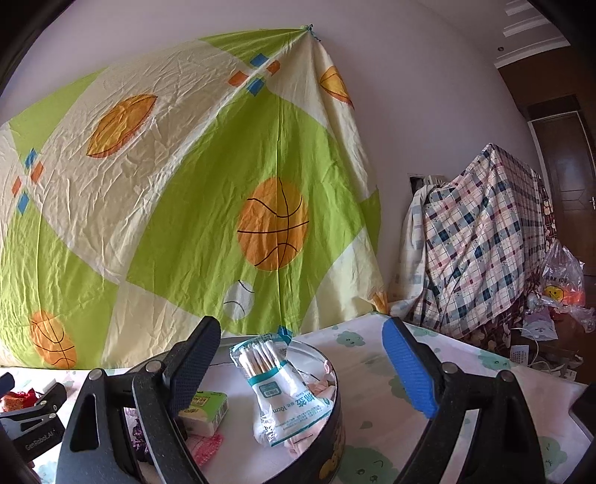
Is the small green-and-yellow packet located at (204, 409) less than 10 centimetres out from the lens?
no
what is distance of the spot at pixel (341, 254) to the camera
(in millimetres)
433 millimetres.
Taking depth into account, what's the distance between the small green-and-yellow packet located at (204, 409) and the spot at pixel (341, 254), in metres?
Close to 0.346 metres.
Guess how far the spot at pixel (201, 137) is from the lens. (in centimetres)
It's about 33.3 centimetres away.
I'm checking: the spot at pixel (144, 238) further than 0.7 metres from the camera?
no
